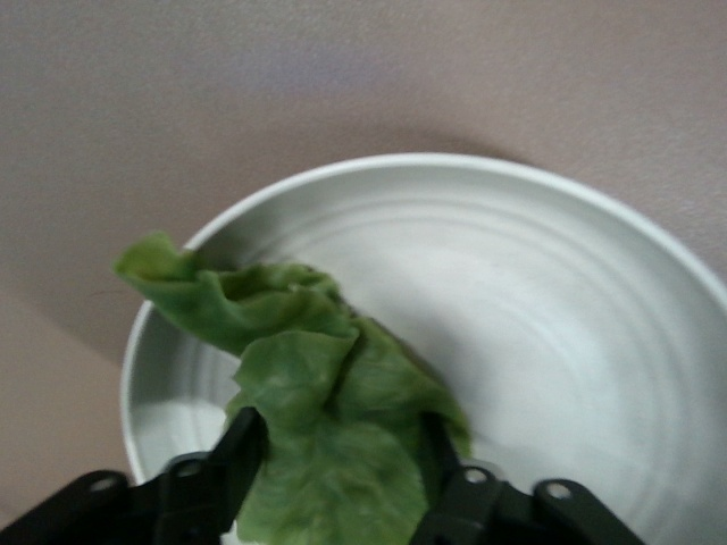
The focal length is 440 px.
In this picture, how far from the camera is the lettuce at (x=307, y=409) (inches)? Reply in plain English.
From where the picture was taken, the lettuce at (x=307, y=409) is about 5.4 inches away.
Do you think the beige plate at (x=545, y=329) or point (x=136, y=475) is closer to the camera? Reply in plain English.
Between point (x=136, y=475) and the beige plate at (x=545, y=329), the nearer to the camera turns out to be the beige plate at (x=545, y=329).
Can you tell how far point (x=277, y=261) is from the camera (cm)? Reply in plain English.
Looking through the camera, point (x=277, y=261) is about 13.4 centimeters away.
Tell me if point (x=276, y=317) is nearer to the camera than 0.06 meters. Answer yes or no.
no
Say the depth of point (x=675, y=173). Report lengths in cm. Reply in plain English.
From the lens, point (x=675, y=173) is about 11.9 centimeters away.
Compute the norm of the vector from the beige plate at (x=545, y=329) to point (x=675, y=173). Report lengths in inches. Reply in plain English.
Taking depth into account, the beige plate at (x=545, y=329) and point (x=675, y=173) are 2.2 inches apart.
